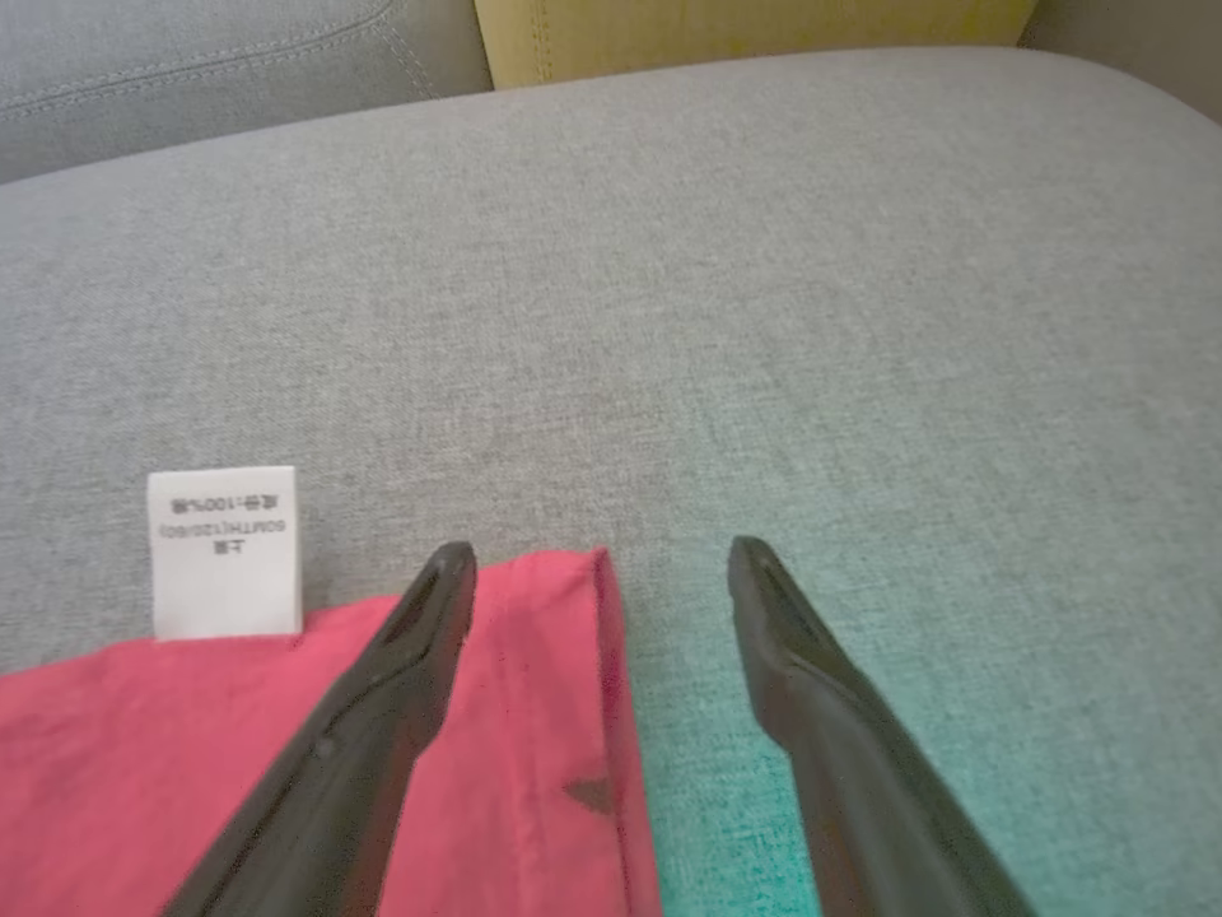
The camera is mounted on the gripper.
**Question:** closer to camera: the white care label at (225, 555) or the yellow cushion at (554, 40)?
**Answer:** the white care label

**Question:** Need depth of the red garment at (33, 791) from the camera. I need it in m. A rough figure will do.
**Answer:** 0.11 m

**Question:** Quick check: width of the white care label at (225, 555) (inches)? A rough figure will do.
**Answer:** 1 in

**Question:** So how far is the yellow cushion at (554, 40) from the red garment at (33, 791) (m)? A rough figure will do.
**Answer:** 0.36 m

